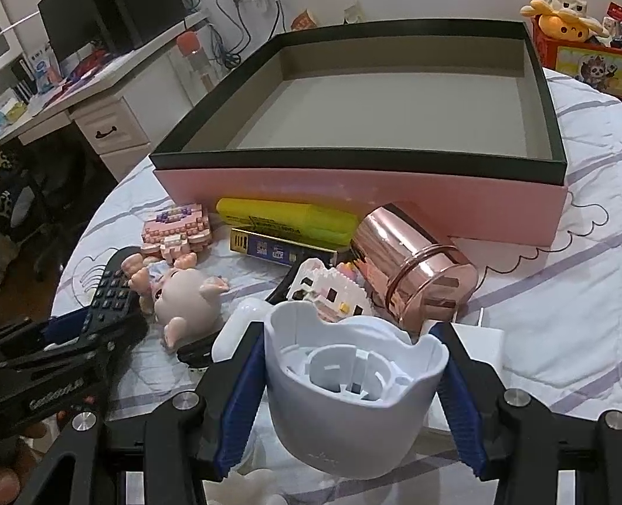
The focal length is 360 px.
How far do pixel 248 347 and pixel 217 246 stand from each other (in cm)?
16.2

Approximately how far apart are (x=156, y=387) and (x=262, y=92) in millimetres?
312

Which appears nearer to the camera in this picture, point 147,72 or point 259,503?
point 259,503

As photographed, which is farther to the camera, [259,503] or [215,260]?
[215,260]

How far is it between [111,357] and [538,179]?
0.240 metres

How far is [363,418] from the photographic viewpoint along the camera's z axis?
8.8 centimetres

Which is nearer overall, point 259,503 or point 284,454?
point 259,503

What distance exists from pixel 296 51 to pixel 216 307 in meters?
0.326

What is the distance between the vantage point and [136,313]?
0.209 metres

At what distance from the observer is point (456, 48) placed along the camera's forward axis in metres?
0.303

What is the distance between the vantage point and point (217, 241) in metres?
0.256

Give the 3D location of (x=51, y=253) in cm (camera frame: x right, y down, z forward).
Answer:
(-140.5, 1.8, 158.5)

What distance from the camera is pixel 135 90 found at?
928mm

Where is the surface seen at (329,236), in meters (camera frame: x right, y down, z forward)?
(0.011, -0.009, 0.214)

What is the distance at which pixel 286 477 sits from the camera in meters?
0.143

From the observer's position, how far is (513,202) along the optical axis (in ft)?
0.535

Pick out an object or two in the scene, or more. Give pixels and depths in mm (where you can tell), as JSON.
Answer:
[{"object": "rose-gold tin", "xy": [413, 270], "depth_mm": 152}, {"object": "white plug", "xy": [483, 336], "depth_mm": 140}, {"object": "white cup-shaped holder", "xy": [354, 395]}]

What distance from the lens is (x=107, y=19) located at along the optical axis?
34.22 inches
